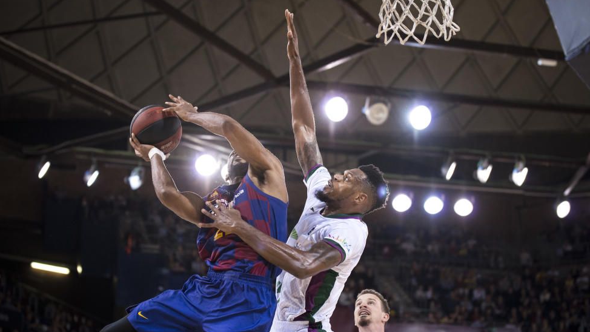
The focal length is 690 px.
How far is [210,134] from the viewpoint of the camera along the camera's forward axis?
48.1ft

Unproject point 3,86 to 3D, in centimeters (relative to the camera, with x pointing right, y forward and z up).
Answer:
(-749, 1769, 203)

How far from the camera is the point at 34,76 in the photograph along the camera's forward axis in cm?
1771

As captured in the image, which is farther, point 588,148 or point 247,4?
point 588,148

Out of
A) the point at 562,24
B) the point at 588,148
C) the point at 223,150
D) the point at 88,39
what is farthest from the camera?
the point at 588,148

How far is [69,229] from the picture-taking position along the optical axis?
64.3 feet

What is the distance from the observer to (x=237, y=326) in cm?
435

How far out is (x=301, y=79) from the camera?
5.60m

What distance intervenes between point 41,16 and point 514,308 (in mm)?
15570

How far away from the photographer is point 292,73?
18.3 feet

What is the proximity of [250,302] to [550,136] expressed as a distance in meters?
19.4

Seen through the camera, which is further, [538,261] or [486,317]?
[538,261]

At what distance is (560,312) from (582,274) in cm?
204

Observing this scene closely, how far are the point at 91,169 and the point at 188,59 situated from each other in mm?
4652

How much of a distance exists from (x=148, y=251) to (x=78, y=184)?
14.1 feet

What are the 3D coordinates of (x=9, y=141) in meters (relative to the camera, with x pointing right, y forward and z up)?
(-6.54, 15.80, 0.56)

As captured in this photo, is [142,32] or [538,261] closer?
[142,32]

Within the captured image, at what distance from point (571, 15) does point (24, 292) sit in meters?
17.0

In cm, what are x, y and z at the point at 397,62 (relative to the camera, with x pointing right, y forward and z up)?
(284, 1924, 289)

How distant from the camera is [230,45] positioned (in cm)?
1152

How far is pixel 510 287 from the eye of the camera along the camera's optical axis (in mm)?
21866

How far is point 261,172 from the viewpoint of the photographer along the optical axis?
468 centimetres

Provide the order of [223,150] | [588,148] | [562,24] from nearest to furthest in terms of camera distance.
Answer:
[562,24] → [223,150] → [588,148]
